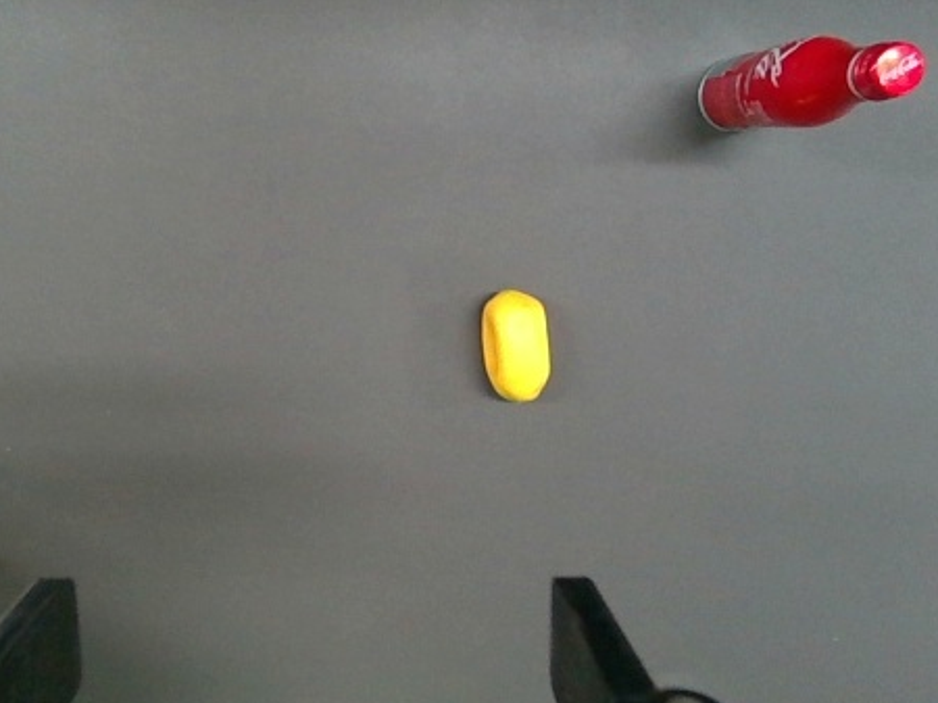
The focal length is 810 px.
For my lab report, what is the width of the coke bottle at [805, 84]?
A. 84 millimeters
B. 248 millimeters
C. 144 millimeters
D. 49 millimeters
D. 49 millimeters
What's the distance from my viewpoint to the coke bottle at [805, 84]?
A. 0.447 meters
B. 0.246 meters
A. 0.447 meters
